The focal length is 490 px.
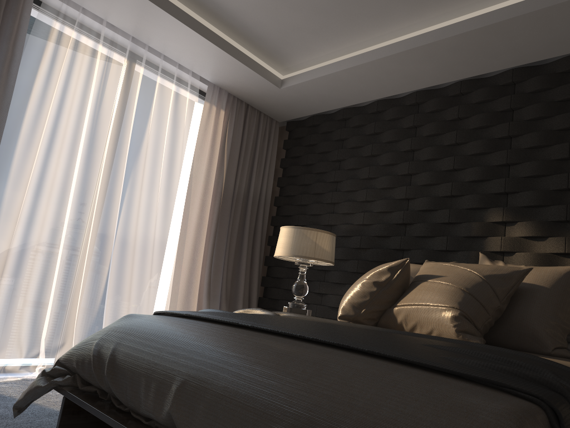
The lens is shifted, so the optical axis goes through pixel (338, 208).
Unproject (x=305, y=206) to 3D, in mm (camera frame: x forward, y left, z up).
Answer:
(4614, 311, 25)

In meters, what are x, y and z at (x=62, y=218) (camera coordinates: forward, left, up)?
(3.28, 1.85, -0.06)

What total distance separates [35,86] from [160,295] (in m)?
1.78

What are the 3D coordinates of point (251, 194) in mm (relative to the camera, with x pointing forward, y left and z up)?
(4713, 837, 143)

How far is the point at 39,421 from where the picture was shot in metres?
2.31

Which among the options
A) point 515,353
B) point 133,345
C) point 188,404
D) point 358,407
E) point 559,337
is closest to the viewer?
point 358,407

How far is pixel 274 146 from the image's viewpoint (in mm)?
5076

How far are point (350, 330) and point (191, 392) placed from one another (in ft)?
2.09

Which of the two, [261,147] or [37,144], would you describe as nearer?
[37,144]

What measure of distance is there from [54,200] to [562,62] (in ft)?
11.5

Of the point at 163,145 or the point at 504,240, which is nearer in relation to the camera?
the point at 504,240

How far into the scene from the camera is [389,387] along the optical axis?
3.69ft

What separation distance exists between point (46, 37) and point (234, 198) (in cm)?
194

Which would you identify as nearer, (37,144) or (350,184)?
(37,144)

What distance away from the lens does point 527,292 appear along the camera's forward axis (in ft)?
7.68

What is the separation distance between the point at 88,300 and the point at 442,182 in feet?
8.88

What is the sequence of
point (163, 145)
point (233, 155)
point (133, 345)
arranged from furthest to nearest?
point (233, 155)
point (163, 145)
point (133, 345)

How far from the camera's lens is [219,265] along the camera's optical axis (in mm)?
4363

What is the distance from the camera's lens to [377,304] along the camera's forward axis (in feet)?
8.00

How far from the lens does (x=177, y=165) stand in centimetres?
409

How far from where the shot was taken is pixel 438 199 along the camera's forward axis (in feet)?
11.8

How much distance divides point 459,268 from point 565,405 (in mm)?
1272

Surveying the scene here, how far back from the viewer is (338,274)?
4.08m
